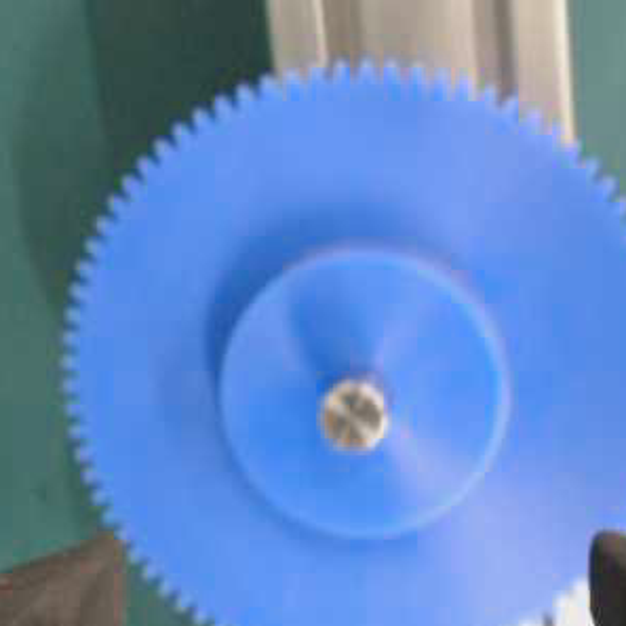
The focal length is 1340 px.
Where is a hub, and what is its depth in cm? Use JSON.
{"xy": [357, 414], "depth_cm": 24.2}
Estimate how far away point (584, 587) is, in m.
0.297
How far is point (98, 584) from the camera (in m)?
0.153
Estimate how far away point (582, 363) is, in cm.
26.2
